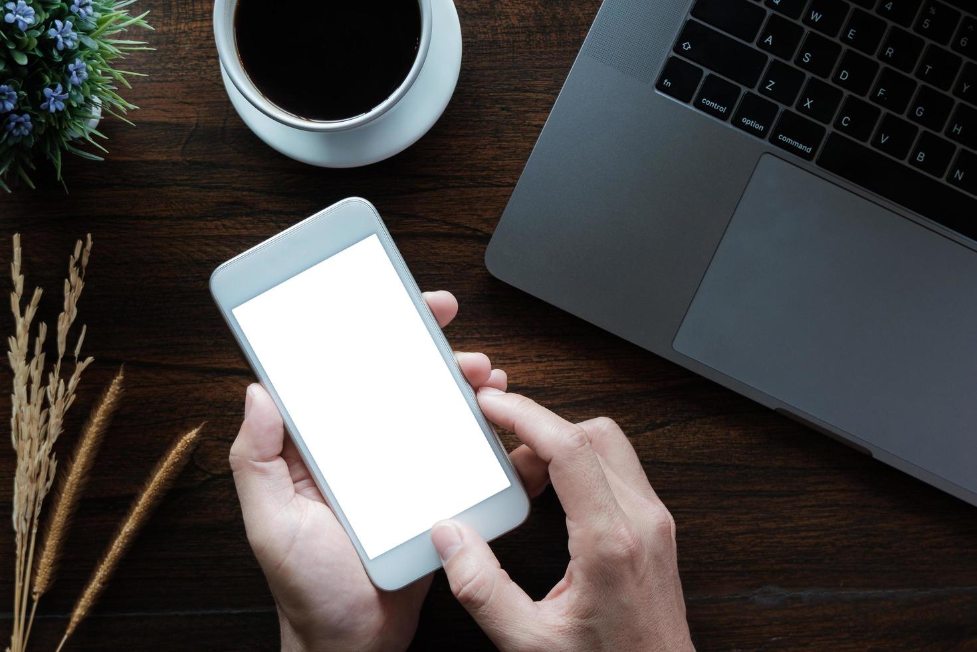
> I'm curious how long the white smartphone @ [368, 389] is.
The real-world length of the white smartphone @ [368, 389] comes to approximately 6 in.
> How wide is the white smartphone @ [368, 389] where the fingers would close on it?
The width of the white smartphone @ [368, 389] is 3 in.
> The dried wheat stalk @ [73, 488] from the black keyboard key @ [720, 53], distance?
The actual distance between the dried wheat stalk @ [73, 488] and the black keyboard key @ [720, 53] is close to 13 in.
